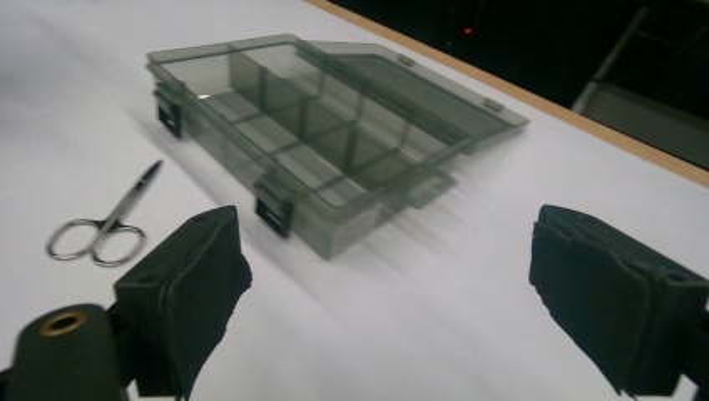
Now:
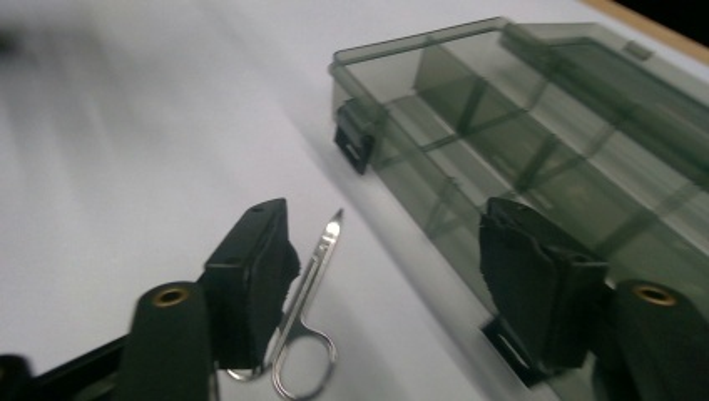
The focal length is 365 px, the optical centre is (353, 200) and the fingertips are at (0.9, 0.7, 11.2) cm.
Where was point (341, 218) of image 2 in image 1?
[160, 165]
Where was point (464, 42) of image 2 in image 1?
[262, 51]
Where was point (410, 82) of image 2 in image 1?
[224, 80]
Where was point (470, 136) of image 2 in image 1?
[273, 113]
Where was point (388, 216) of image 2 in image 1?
[200, 163]
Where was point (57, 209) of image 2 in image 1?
out of view
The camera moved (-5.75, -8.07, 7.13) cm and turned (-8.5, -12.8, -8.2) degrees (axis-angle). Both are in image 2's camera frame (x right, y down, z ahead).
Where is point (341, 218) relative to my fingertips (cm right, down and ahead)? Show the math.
In image 1: (160, 165)
Lens distortion: small
With the camera's turn undone = (160, 165) rotated by (8.5, 12.8, 8.2) degrees = (261, 94)
Parallax in y = 94 - 218 = -124 px
Pixels from centre = 94 - 200 = -106 px
Depth = (focal length * move down - pixels from centre * move ahead) / parallax = (365 * (-8.07) - (-106) * 7.13) / (-124) = (-2945.55 - (-755.78)) / (-124) = -2189.77 / (-124) = 17.7 cm
Right of the camera = (x - centre x) * depth / focal length = (341 - 353) * 17.7 / 365 = -0.6 cm
Down from the camera = (y - centre y) * depth / focal length = (218 - 200) * 17.7 / 365 = 0.9 cm
From the fingertips = (right, down, depth) - fingertips = (-0.6, 0.9, 17.7) - (0.9, 0.7, 11.2) = (-1.5, 0.2, 6.5) cm
Would the fingertips close on that exact spot? no
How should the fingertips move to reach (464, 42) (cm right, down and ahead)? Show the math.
In image 1: (262, 51)
Lens distortion: small
With the camera's turn undone = (262, 51) rotated by (8.5, 12.8, 8.2) degrees = (369, -19)
Parallax in x = 369 - 464 = -95 px
Pixels from centre = 369 - 353 = 16 px
Depth = (focal length * move right - pixels from centre * move ahead) / parallax = (365 * (-5.75) - 16 * 7.13) / (-95) = (-2098.75 - 114.08) / (-95) = -2212.83 / (-95) = 23.3 cm
Right of the camera = (x - centre x) * depth / focal length = (464 - 353) * 23.3 / 365 = 7.1 cm
Down from the camera = (y - centre y) * depth / focal length = (42 - 200) * 23.3 / 365 = -10.1 cm
From the fingertips = (right, down, depth) - fingertips = (7.1, -10.1, 23.3) - (0.9, 0.7, 11.2) = (6.2, -10.8, 12.1) cm
Would the fingertips close on that exact spot? no
